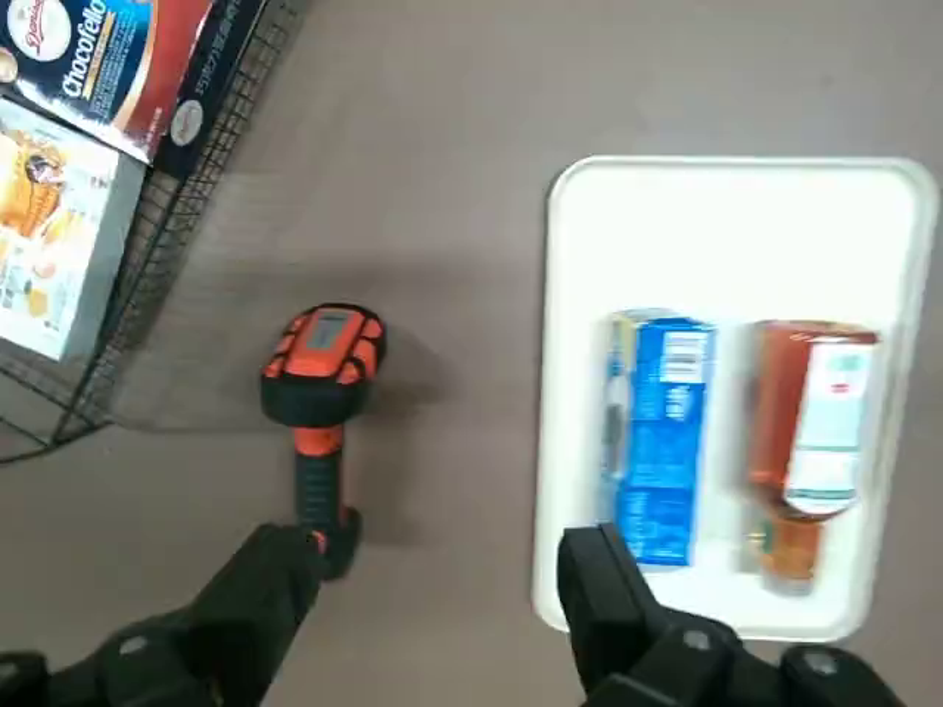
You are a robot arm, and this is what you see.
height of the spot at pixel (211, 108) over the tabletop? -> 2.6 centimeters.
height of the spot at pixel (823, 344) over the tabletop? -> 5.9 centimeters.
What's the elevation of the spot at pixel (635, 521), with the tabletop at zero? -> 5.7 centimeters.
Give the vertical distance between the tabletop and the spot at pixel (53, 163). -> 4.7 centimeters.
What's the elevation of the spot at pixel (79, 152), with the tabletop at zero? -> 4.8 centimeters.
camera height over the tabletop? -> 42.9 centimeters.
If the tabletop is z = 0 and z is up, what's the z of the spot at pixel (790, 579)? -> 4.6 centimeters.
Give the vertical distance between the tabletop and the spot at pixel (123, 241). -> 1.9 centimeters.
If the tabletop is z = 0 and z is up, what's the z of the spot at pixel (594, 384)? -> 0.0 centimeters.
